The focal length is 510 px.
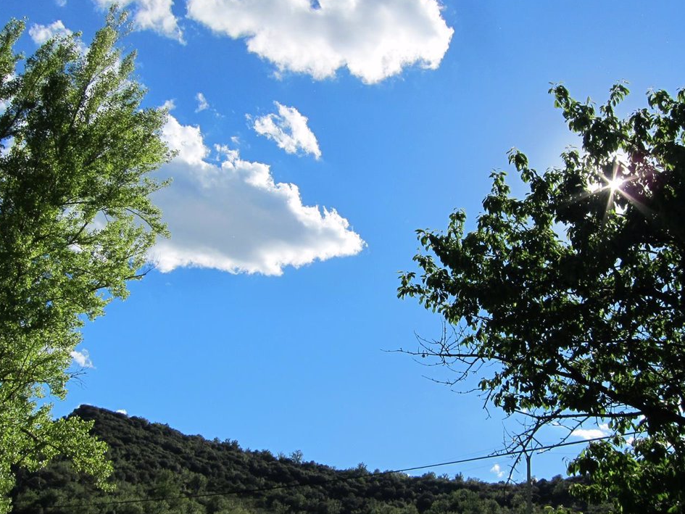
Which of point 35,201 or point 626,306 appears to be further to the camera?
point 35,201

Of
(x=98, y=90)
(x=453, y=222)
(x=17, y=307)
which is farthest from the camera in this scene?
(x=98, y=90)

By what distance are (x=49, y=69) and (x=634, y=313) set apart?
515 inches

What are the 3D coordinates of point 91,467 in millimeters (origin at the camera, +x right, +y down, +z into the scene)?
(-5508, 4631, 11373)

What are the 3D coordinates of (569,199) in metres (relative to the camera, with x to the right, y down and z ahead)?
(2.62, -0.67, 5.86)

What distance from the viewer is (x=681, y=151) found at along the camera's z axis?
474 centimetres

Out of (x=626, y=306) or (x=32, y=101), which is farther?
(x=32, y=101)

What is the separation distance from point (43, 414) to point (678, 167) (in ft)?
41.1

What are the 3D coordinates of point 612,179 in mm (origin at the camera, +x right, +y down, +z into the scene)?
(3039, -869, 5684)

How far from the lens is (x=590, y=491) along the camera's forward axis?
253 inches

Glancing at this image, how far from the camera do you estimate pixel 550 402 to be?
234 inches

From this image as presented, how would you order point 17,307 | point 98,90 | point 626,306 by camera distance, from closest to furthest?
point 626,306, point 17,307, point 98,90

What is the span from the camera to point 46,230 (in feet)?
37.0

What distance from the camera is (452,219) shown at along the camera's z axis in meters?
7.59

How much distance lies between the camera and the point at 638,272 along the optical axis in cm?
559

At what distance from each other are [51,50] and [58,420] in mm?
8711

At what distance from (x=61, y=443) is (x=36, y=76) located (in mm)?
8310

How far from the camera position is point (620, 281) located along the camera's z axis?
538 centimetres

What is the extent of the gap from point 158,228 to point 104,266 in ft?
6.51

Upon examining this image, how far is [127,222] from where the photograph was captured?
13618 mm

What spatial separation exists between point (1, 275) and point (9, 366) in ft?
7.41

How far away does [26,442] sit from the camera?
11.2 metres

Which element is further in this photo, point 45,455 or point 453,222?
point 45,455
